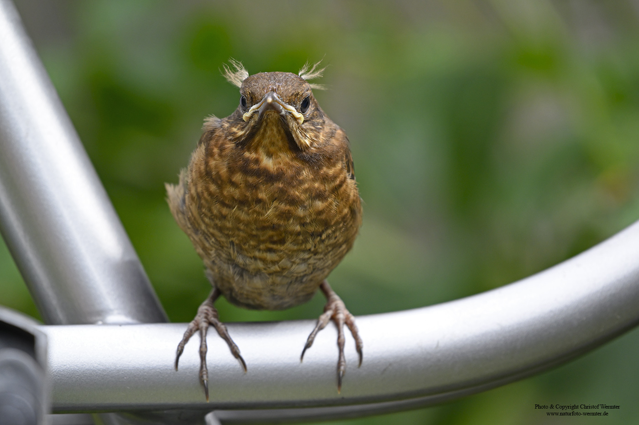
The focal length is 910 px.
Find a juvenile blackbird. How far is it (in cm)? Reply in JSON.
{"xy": [271, 206], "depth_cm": 34.1}
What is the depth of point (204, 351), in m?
0.280
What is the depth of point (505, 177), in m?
0.506
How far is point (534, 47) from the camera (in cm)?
50.9
